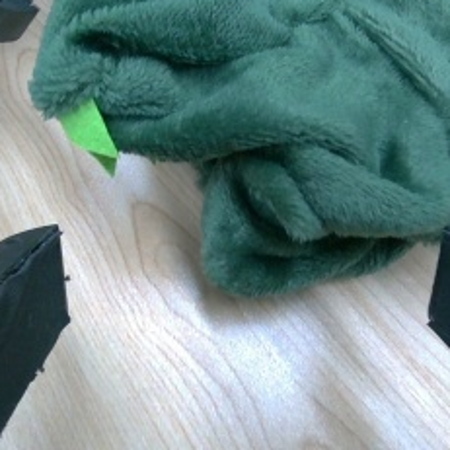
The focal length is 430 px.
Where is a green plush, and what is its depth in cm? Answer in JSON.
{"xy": [320, 88], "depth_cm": 11.5}
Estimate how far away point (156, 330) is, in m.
0.14
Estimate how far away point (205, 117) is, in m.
0.11
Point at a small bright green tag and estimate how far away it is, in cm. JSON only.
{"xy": [82, 121], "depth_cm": 11.1}
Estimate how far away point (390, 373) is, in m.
0.13
